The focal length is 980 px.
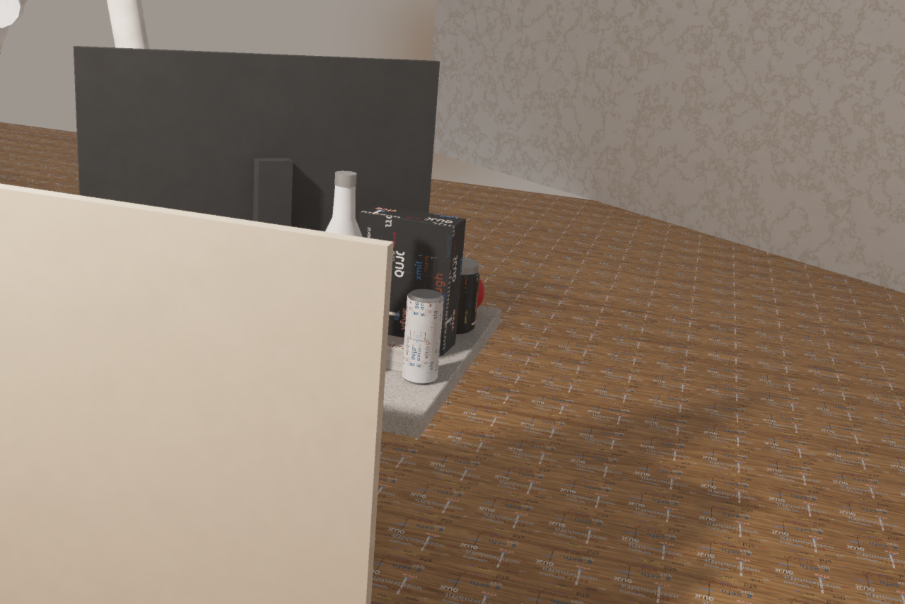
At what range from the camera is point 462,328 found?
5.435 ft

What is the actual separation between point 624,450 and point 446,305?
1.379 metres

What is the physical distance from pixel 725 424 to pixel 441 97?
457.6cm

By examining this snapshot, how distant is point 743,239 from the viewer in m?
5.220

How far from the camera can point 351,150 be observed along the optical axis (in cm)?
160.8

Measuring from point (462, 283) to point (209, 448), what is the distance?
1.950 ft

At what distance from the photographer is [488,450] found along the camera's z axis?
2.683 meters

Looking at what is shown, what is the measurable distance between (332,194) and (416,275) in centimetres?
21.2

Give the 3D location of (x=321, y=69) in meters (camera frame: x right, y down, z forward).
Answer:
(-0.207, -0.366, 1.542)

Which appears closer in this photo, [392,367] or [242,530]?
[242,530]

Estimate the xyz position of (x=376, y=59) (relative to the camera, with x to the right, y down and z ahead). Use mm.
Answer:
(-123, -391, 1579)

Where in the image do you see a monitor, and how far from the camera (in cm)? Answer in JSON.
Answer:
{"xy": [254, 131], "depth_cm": 152.4}

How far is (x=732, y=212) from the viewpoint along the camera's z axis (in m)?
5.253

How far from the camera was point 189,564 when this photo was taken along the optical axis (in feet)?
4.003

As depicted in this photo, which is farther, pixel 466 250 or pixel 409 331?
pixel 466 250

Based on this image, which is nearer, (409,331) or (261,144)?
(409,331)

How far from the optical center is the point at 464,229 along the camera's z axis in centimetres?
155.1

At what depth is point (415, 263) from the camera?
1532 mm
